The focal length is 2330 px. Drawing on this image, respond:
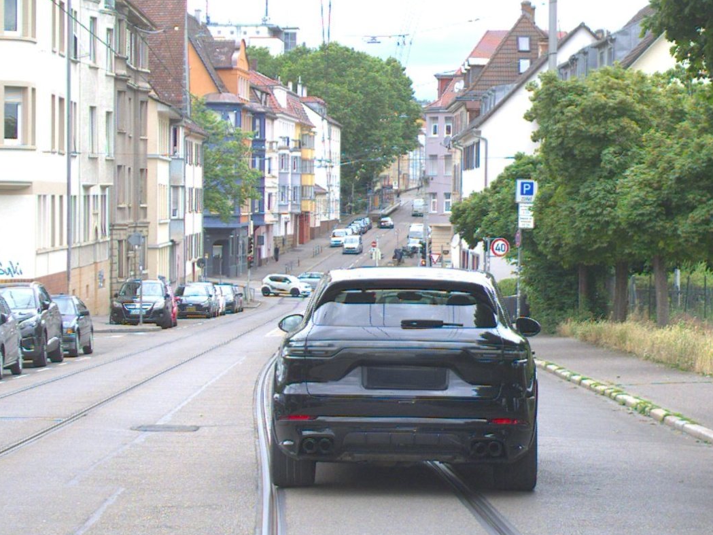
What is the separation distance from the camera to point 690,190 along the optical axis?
40939mm

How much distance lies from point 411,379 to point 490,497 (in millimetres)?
1206

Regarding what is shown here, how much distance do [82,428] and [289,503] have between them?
8289 mm

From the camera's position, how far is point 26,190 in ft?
237

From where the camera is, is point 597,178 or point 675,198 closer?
point 675,198

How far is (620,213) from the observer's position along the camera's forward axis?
48234mm

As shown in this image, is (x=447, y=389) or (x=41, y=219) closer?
(x=447, y=389)

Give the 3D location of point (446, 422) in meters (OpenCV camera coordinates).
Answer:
(0.62, 1.05, 15.95)

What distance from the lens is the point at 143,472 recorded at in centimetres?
1914

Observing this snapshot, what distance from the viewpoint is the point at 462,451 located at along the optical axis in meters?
16.1

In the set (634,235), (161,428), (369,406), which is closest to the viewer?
(369,406)

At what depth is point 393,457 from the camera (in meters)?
16.2

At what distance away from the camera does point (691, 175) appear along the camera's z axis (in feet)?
134

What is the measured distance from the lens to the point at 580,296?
222ft

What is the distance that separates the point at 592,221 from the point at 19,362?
15.2 m

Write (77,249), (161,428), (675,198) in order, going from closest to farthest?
(161,428)
(675,198)
(77,249)

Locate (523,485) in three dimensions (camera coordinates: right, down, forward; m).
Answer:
(1.20, 1.56, 16.75)

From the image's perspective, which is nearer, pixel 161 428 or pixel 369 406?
pixel 369 406

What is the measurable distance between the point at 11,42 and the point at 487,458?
56989 mm

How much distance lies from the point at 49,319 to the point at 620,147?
497 inches

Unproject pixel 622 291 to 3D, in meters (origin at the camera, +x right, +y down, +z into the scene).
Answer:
(7.60, 0.68, 66.59)

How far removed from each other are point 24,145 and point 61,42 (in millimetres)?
4493

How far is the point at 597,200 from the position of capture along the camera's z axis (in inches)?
1932
